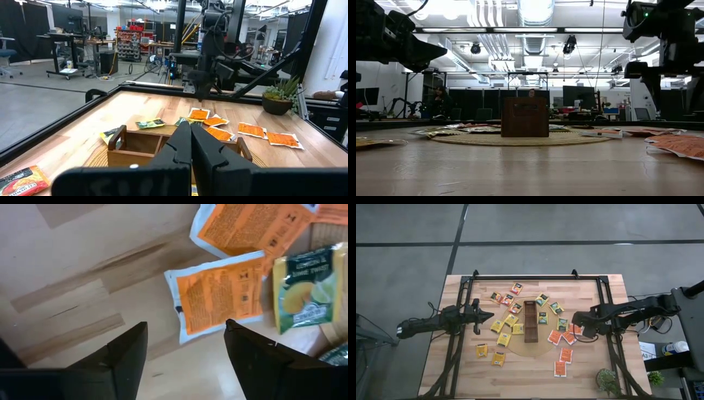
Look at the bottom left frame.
Q: The orange sachet at (x=220, y=293): how do the jaws need to move on all three axes to get there? Roughly is fine.
A: Right: 28 mm, up: 10 mm, forward: 41 mm
Q: How much do the fingers need to go left or right to get in line with the green-and-yellow sachet at (x=304, y=288)? Roughly is fine.
A: Right: 104 mm
Q: how far do I still have to push forward to be even with the green-and-yellow sachet at (x=304, y=288)
Roughly is fine.
A: About 50 mm
